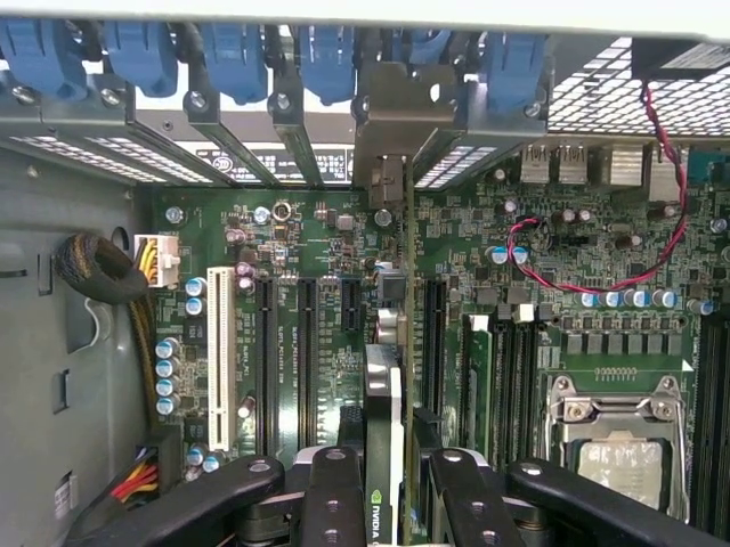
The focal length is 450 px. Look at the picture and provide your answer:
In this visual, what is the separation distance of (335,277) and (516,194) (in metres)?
0.097

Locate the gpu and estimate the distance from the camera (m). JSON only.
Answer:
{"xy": [386, 400], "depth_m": 0.132}

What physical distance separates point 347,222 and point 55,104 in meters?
0.131

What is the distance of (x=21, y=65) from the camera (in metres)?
0.093

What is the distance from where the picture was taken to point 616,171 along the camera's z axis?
194mm

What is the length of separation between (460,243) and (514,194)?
3.5cm

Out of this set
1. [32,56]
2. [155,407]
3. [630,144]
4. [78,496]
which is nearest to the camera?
[32,56]

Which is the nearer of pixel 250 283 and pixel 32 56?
pixel 32 56

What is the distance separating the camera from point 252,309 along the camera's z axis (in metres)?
0.218

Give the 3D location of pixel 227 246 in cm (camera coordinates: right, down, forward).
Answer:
(-6.6, -1.6, 21.7)

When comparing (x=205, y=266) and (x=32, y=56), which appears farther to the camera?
(x=205, y=266)

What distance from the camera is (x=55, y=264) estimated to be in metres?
0.155

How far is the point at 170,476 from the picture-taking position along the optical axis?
20.5 cm

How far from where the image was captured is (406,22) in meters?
0.068

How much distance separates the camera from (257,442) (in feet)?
0.722

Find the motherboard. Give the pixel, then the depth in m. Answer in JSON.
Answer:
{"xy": [308, 221], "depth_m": 0.218}

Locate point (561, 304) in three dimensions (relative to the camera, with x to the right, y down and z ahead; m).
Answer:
(0.099, 0.013, 0.224)

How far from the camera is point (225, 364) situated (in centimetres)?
21.0

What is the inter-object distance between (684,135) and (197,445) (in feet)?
0.848
